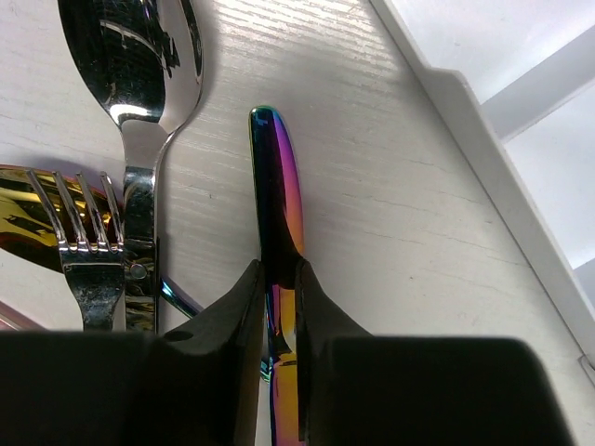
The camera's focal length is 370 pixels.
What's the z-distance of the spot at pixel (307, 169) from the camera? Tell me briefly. It's about 134 mm away.
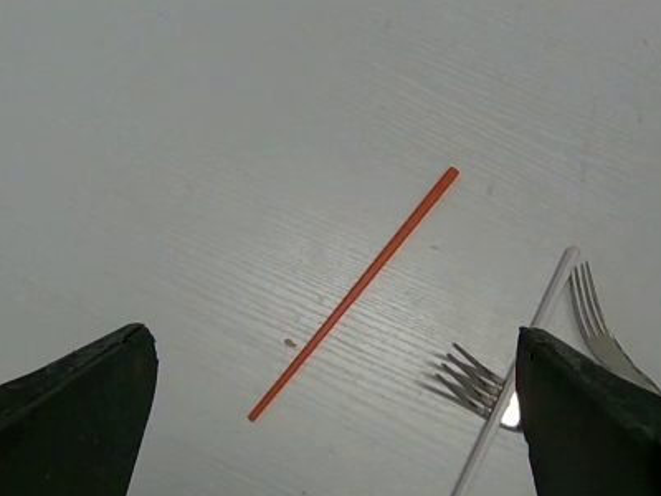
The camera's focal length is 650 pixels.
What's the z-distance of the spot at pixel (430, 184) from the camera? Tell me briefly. It's about 391 mm away.
